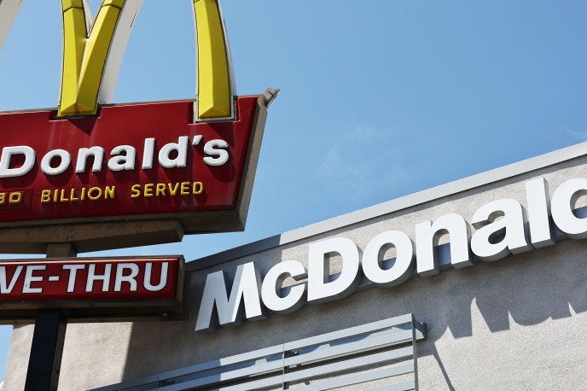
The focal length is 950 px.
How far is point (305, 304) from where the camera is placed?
1242 cm

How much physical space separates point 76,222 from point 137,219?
88 cm

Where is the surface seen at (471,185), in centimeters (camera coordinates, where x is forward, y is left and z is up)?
(1179, -220, 12)

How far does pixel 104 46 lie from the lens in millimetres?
14117

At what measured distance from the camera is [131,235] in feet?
43.5

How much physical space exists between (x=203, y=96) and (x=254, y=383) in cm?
419

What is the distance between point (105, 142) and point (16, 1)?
3.32m

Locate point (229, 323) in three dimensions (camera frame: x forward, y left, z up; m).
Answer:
(12.94, 0.87, -1.74)

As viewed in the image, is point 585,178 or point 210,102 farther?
point 210,102

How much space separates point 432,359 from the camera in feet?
36.3

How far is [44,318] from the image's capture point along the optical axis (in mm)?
12950

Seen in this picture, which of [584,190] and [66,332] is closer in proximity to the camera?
[584,190]

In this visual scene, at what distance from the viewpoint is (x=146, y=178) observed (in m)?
13.2

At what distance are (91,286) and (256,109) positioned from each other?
131 inches

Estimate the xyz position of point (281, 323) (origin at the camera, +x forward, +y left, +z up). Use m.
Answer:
(12.59, 0.16, -1.69)

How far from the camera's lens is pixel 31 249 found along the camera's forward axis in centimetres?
1368

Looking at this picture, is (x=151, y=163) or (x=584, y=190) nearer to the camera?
(x=584, y=190)

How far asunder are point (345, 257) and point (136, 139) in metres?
3.56

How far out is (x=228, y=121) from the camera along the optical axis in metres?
13.4

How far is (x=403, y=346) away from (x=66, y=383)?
567 centimetres

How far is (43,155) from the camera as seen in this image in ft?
45.0
